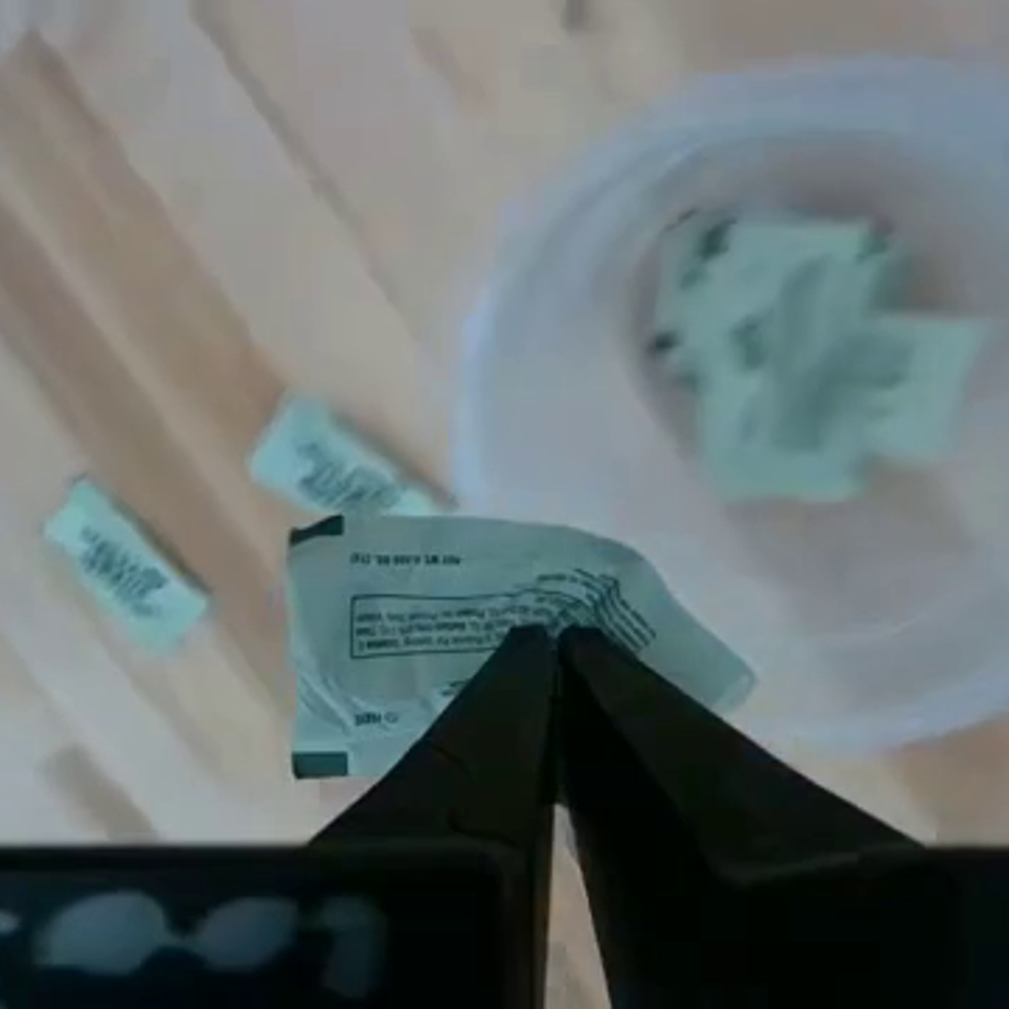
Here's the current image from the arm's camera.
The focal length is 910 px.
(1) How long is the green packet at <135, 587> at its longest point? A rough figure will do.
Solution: 6 centimeters, roughly.
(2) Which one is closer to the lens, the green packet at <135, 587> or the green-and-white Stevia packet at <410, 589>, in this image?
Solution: Going with the green-and-white Stevia packet.
